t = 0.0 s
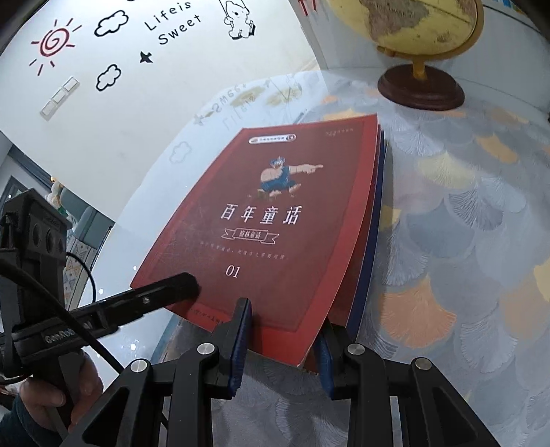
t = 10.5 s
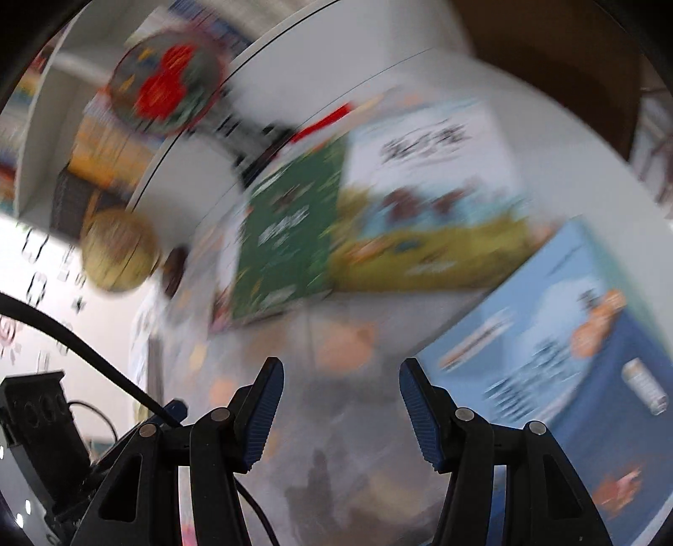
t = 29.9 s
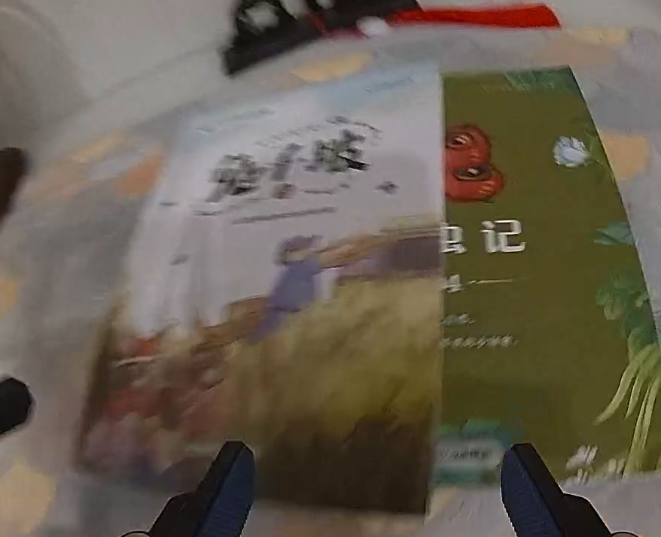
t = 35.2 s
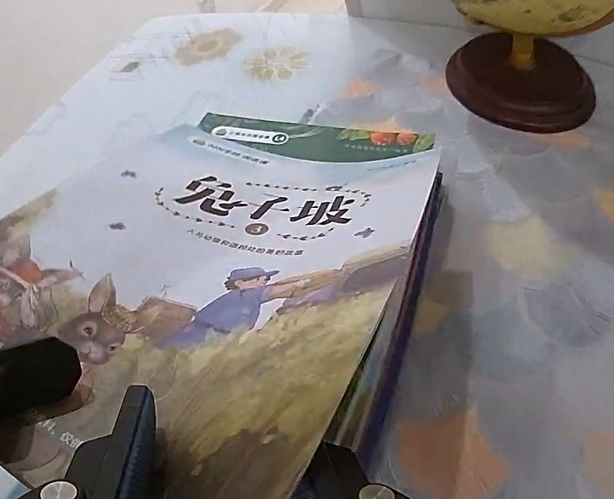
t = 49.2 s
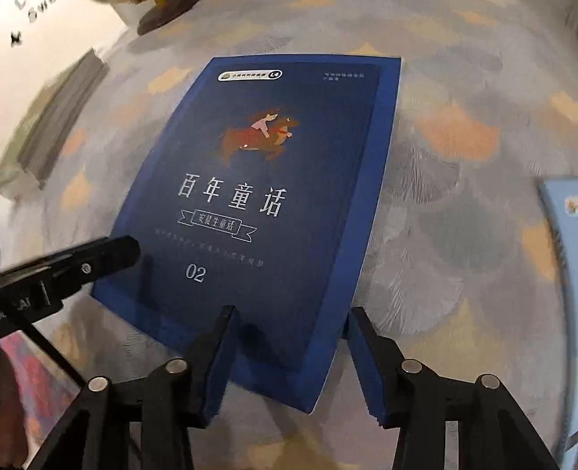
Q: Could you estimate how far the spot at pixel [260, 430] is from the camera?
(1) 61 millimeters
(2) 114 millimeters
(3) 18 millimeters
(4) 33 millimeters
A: 2
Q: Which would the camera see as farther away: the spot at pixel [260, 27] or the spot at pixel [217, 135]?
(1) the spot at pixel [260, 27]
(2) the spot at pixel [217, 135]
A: 1
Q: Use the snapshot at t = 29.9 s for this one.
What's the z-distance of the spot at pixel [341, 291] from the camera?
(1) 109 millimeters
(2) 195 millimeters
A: 2
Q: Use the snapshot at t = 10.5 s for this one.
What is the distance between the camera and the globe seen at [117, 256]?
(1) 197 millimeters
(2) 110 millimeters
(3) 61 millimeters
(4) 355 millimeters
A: 4
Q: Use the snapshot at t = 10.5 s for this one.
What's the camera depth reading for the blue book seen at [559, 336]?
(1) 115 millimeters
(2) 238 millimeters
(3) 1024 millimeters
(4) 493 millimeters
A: 1
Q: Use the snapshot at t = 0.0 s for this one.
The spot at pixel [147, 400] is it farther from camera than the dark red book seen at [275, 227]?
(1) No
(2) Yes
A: 1
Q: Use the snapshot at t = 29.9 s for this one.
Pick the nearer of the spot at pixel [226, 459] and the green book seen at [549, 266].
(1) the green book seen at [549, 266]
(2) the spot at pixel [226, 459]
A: 2
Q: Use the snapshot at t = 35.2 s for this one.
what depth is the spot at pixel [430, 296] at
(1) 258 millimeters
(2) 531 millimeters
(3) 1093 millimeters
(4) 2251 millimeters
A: 1
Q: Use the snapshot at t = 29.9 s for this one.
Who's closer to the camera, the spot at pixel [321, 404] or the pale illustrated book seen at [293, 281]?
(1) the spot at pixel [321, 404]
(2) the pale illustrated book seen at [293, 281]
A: 1
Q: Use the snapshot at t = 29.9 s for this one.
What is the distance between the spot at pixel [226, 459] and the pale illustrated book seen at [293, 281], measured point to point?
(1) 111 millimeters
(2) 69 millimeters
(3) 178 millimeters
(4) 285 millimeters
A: 1
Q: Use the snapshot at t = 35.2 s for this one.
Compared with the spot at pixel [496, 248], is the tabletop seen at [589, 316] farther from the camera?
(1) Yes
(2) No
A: 2
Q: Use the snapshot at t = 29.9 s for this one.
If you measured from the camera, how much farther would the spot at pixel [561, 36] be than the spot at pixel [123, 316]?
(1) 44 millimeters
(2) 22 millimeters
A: 1
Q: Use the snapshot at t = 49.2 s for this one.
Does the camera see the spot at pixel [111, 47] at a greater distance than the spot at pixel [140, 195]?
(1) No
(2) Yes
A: 2
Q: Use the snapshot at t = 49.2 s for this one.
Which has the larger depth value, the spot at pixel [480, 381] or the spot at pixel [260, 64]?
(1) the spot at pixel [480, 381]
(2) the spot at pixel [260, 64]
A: 2
